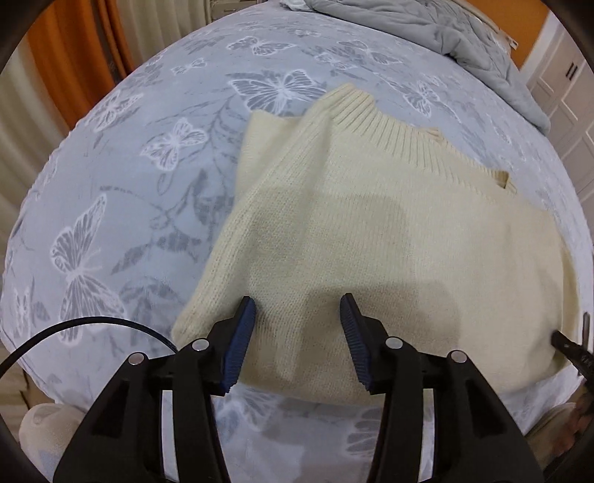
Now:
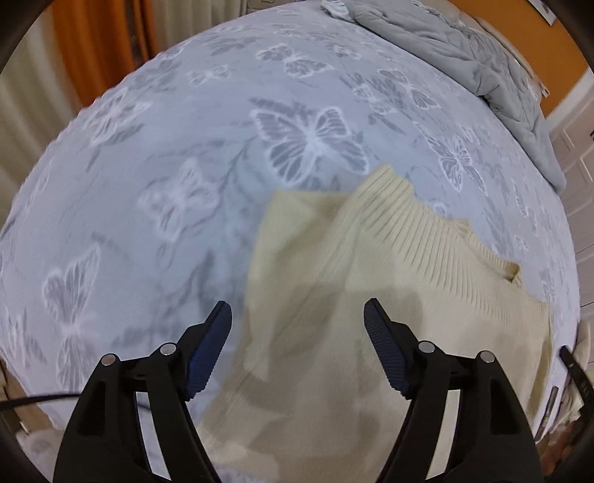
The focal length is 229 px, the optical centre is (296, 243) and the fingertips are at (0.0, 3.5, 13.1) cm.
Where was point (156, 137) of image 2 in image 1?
[151, 112]
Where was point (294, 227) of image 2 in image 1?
[271, 132]
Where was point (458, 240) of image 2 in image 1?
[432, 142]
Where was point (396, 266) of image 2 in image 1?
[368, 151]
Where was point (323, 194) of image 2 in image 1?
[295, 117]
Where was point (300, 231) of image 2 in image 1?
[277, 133]
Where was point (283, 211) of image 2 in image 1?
[260, 126]
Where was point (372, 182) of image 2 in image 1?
[334, 92]
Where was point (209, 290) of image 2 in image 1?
[203, 198]
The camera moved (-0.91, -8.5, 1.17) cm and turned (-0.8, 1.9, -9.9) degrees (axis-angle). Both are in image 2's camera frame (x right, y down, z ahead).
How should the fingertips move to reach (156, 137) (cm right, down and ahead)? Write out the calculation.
In image 1: (151, 112)
Lens distortion: too large to triangulate
Depth ≈ 18.9 cm
Right of the camera ≈ -14.8 cm
Down from the camera ≈ -11.1 cm
From the fingertips = (right, down, depth) − fingertips = (-14.8, -11.1, 18.9) − (0.0, 3.5, 13.1) = (-14.8, -14.6, 5.8) cm
Between the fingers? no
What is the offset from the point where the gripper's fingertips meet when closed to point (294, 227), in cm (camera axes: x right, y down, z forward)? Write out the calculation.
In image 1: (271, 132)
Lens distortion: too large to triangulate
Depth ≈ 16.1 cm
Right of the camera = (x − centre x) × depth / focal length = (294 − 296) × 16.1 / 229 = -0.1 cm
Down from the camera = (y − centre y) × depth / focal length = (227 − 243) × 16.1 / 229 = -1.1 cm
From the fingertips = (right, down, depth) − fingertips = (-0.1, -1.1, 16.1) − (0.0, 3.5, 13.1) = (-0.1, -4.6, 3.0) cm
Between the fingers? no
